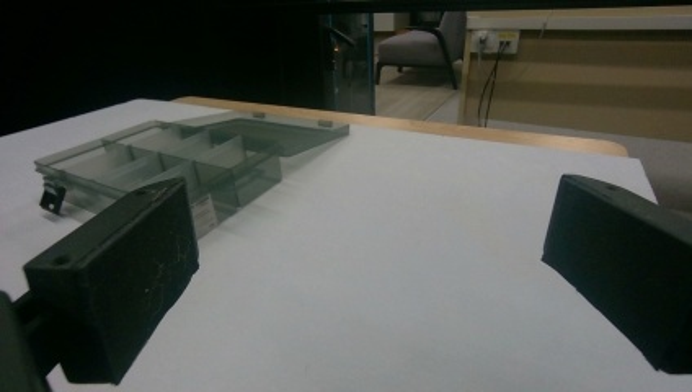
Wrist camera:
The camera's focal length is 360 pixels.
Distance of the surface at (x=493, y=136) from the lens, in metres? around 0.496 metres
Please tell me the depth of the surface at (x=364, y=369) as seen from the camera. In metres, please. around 0.174 metres
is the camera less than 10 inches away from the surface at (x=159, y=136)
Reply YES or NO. NO
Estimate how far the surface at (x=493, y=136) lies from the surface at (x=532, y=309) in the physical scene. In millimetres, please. around 348 millimetres
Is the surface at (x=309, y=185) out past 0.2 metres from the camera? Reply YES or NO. YES
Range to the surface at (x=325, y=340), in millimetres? around 190 millimetres
